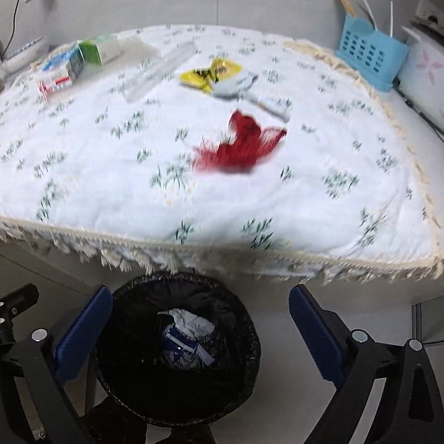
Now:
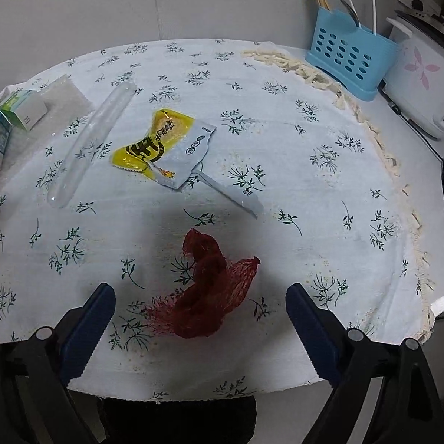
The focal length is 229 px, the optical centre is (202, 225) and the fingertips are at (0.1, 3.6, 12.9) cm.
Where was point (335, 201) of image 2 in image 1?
[347, 131]
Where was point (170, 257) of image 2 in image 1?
[217, 133]
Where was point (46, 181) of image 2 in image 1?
[118, 90]
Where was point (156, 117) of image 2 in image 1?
[215, 62]
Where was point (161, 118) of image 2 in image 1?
[219, 63]
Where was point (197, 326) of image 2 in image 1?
[236, 156]
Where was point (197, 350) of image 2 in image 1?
[229, 189]
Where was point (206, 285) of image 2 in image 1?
[243, 138]
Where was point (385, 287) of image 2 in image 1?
[392, 198]
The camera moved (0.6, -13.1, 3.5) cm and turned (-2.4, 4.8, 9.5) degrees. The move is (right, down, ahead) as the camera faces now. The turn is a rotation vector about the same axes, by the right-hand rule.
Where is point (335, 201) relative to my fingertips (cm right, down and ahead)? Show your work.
Same point in image 1: (347, 131)
Lens distortion: too large to triangulate
Estimated depth ≈ 20.3 cm
Right of the camera ≈ 13.5 cm
Down from the camera ≈ -2.5 cm
Offset = (right, down, depth) − fingertips = (13.5, -2.5, 20.3) − (0.1, 3.6, 12.9) = (13.4, -6.1, 7.4) cm
Would the fingertips close on that exact spot? no
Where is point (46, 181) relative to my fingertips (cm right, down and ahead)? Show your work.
Same point in image 1: (118, 90)
Lens distortion: too large to triangulate
Estimated depth ≈ 21.7 cm
Right of the camera ≈ -18.1 cm
Down from the camera ≈ -5.1 cm
Offset = (right, down, depth) − fingertips = (-18.1, -5.1, 21.7) − (0.1, 3.6, 12.9) = (-18.2, -8.7, 8.8) cm
Would the fingertips close on that exact spot? no
